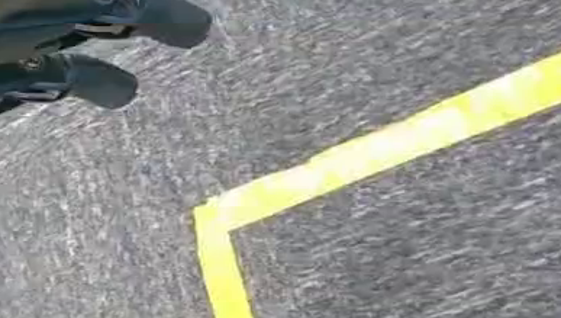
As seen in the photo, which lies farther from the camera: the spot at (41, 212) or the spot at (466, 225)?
The spot at (41, 212).
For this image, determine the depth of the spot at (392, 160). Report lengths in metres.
0.477 metres.
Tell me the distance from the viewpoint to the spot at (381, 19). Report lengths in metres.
0.491 metres.
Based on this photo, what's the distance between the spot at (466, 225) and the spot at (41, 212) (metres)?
0.380 metres.
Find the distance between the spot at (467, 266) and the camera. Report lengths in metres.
0.452 metres.
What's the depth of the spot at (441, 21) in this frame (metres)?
0.477 metres.
